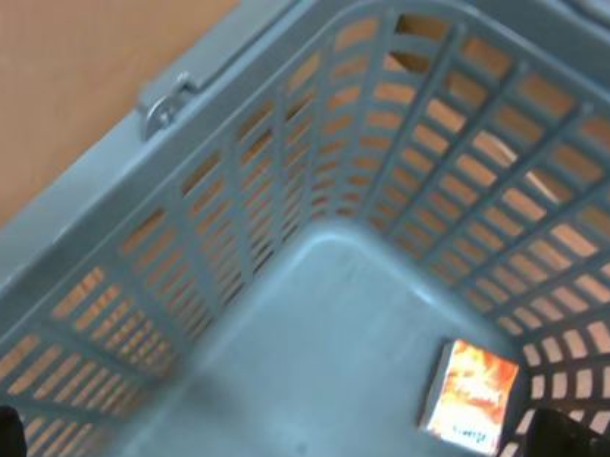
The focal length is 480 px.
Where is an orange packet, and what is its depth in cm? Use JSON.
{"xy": [468, 397], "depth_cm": 36.5}
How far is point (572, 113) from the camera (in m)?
0.230
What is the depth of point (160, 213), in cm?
20.6
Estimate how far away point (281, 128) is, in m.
0.250
